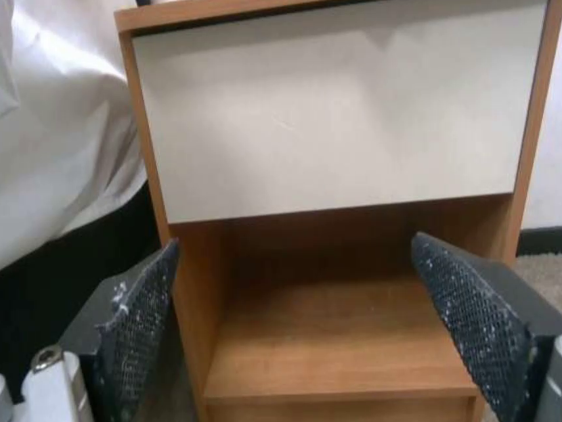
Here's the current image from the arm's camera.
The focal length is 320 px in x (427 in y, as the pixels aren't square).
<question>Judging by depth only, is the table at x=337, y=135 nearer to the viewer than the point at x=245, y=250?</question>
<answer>yes</answer>
